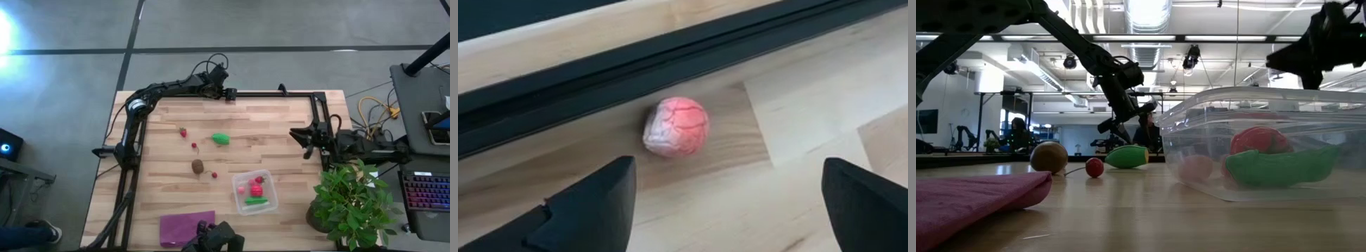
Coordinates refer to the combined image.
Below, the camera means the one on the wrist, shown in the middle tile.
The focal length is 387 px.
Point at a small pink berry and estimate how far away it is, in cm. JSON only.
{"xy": [676, 126], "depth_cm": 15.2}
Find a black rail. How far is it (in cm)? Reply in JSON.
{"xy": [668, 55], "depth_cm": 15.7}
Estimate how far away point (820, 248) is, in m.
0.19
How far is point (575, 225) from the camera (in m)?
0.07
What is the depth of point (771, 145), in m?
0.19
